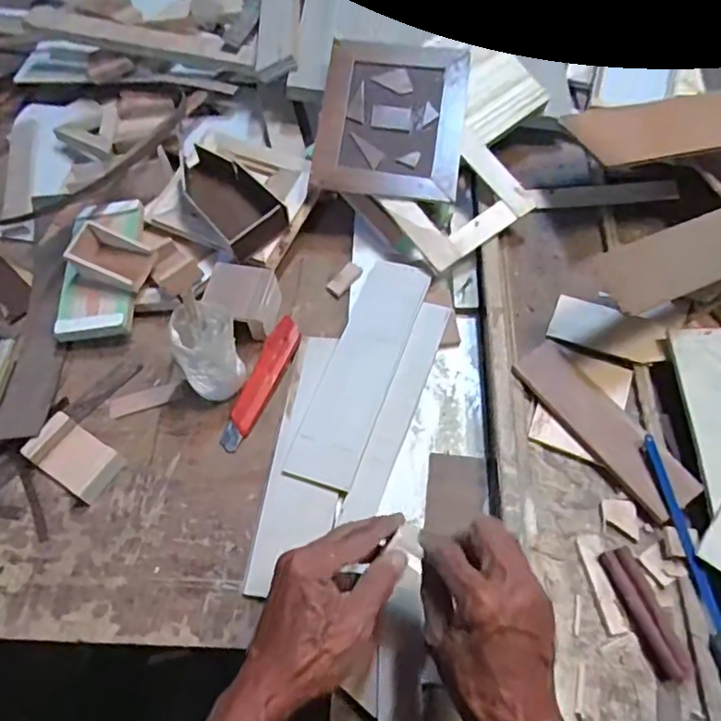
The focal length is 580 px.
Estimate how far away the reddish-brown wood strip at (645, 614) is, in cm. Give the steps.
Edge pixels: (609, 550), (684, 682)
Actual size across the view ≈ 12.0 cm
Size in pixels = √((684 - 609)² + (682 - 550)²) = 152 px
Distance = focal length × actual size / size in pixels = 580 × 12.0 / 152 = 45.8 cm
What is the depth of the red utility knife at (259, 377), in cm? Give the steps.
Edge pixels: (293, 320), (227, 452)
Actual size across the view ≈ 15.2 cm
Size in pixels = √((293 - 227)² + (452 - 320)²) = 148 px
Distance = focal length × actual size / size in pixels = 580 × 15.2 / 148 = 59.6 cm
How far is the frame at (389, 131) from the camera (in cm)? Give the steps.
Edge pixels: (400, 45), (382, 197)
Actual size across the view ≈ 17.8 cm
Size in pixels = √((400 - 382)² + (197 - 45)²) = 153 px
Distance = focal length × actual size / size in pixels = 580 × 17.8 / 153 = 67.5 cm
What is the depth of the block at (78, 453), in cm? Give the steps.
Edge pixels: (40, 429), (110, 482)
Actual size across the view ≈ 8.4 cm
Size in pixels = √((110 - 40)² + (482 - 429)²) = 88 px
Distance = focal length × actual size / size in pixels = 580 × 8.4 / 88 = 55.4 cm
